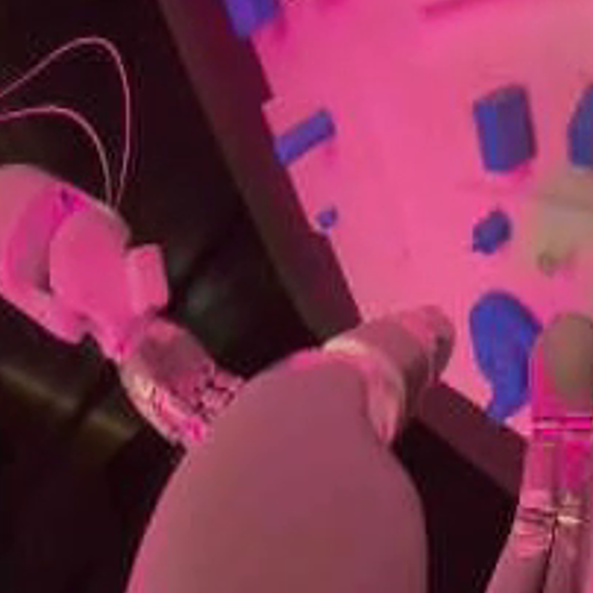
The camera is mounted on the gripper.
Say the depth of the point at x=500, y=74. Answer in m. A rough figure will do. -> 0.13
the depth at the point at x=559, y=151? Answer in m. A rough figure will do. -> 0.12
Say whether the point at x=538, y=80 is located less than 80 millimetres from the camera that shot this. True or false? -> False.
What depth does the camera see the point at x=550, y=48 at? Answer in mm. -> 107
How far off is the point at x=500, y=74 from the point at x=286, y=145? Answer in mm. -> 149
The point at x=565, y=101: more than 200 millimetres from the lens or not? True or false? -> False.
